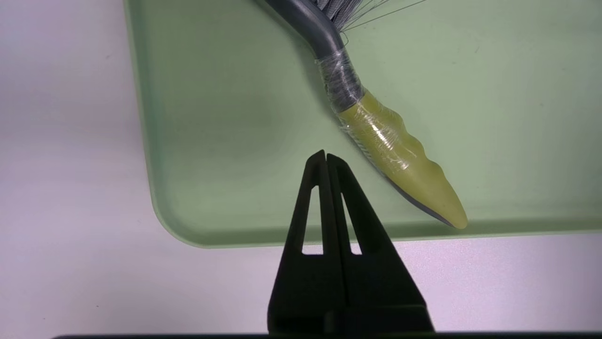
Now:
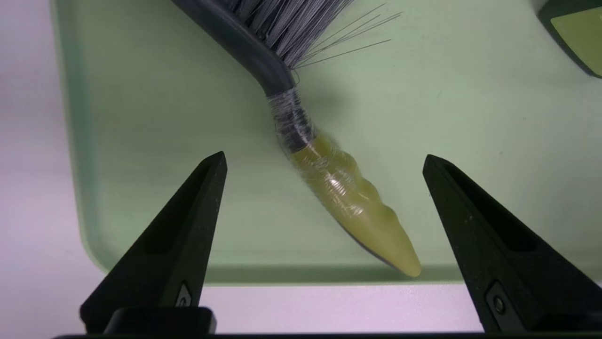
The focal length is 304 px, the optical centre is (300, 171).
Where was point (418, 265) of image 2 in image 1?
[465, 217]
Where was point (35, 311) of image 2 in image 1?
[114, 274]
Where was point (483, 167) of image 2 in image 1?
[525, 120]
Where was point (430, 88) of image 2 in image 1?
[469, 44]
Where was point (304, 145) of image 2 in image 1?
[353, 102]
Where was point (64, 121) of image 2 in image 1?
[133, 99]
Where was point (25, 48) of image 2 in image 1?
[99, 35]
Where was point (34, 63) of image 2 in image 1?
[106, 48]
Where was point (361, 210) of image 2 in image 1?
[408, 164]
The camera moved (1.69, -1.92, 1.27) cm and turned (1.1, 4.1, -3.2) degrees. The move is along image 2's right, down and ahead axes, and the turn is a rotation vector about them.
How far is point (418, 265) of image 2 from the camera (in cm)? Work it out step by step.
In image 1: (465, 217)
Lens distortion: small
With the camera's turn undone = (465, 217) rotated by (-1.1, -4.1, 3.2) degrees = (435, 230)
Parallax in y = 230 - 265 = -35 px
Pixels from centre = 230 - 171 = 59 px
Depth = (focal length * move down - pixels from centre * move ahead) / parallax = (304 * (-1.92) - 59 * 1.27) / (-35) = (-583.68 - 74.93) / (-35) = -658.61 / (-35) = 18.8 cm
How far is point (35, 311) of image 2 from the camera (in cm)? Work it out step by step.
In image 1: (114, 274)
Lens distortion: small
With the camera's turn undone = (114, 274) rotated by (-1.1, -4.1, 3.2) degrees = (75, 274)
Parallax in x = 75 - 35 = 40 px
Pixels from centre = 75 - 300 = -225 px
Depth = (focal length * move right - pixels from centre * move ahead) / parallax = (304 * 1.69 - (-225) * 1.27) / 40 = (513.76 - (-285.75)) / 40 = 799.51 / 40 = 20.0 cm
